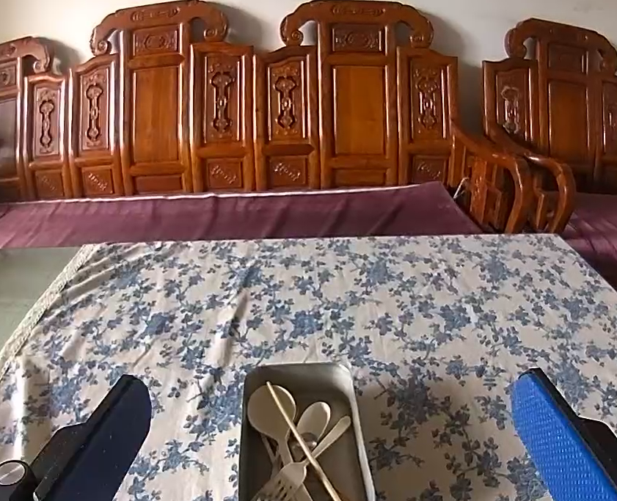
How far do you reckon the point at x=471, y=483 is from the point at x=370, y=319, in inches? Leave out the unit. 12.4
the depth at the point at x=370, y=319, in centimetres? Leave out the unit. 68.2
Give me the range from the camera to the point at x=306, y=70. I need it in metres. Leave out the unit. 1.448
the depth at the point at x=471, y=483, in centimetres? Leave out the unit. 41.1
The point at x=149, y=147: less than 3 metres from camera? Yes.
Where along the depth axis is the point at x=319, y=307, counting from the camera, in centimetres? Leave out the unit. 71.2
